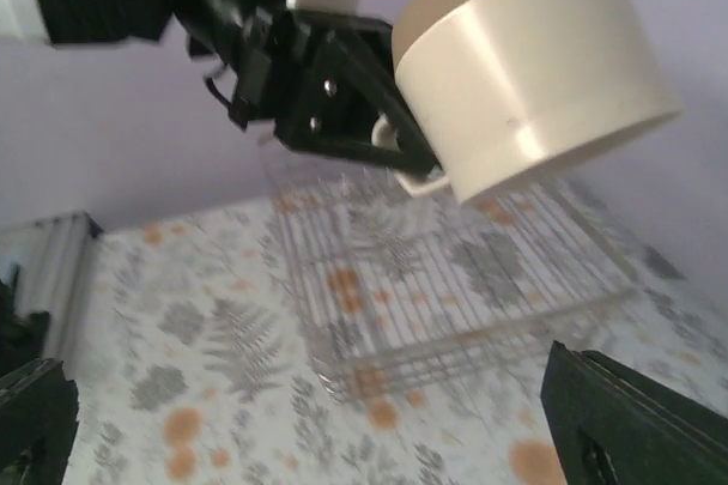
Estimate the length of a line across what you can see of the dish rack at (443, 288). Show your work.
Actual size: about 39.4 cm
Edge pixels: (290, 273), (576, 208)
Size in the image = sqrt((576 - 290)^2 + (273 - 208)^2) = 293 px
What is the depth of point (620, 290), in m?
0.581
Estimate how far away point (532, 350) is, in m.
0.539
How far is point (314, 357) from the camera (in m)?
0.561
